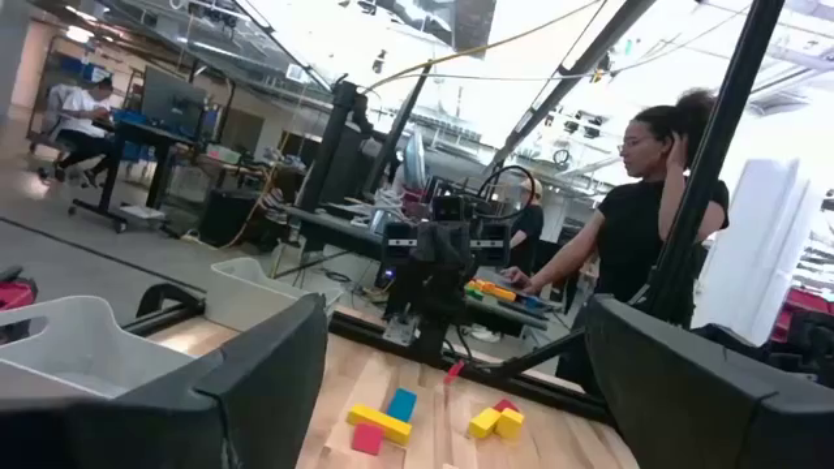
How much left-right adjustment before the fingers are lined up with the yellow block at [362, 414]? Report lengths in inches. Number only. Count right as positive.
-3.1
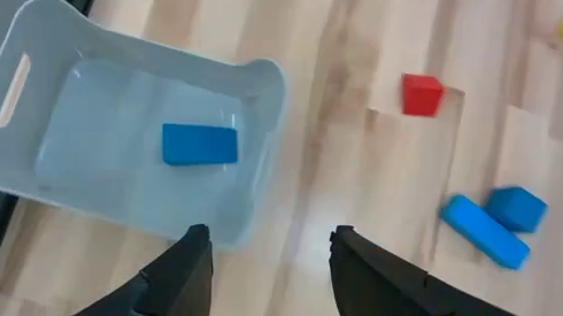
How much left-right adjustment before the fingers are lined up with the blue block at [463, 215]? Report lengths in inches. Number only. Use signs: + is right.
7.2
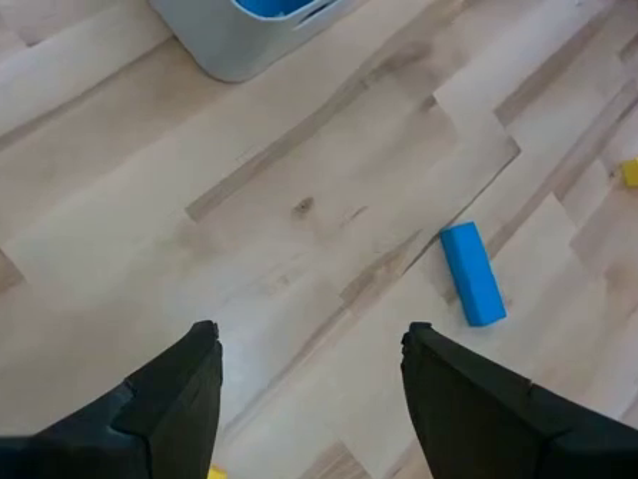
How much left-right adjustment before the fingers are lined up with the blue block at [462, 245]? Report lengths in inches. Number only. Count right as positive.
5.1
